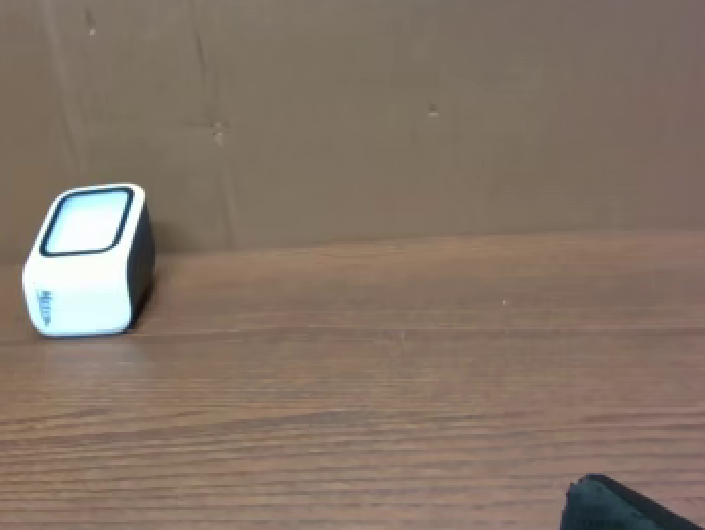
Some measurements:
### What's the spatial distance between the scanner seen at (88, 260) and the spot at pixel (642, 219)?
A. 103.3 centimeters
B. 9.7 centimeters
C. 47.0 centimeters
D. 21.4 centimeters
C.

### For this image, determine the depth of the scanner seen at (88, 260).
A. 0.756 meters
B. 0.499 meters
B.

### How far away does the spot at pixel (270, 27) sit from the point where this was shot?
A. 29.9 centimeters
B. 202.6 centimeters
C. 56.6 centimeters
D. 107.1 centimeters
C.

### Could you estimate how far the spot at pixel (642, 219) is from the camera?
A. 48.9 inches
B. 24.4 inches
B.

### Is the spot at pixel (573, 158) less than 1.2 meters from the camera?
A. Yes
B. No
A.

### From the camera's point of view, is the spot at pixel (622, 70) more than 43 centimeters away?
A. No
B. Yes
B.

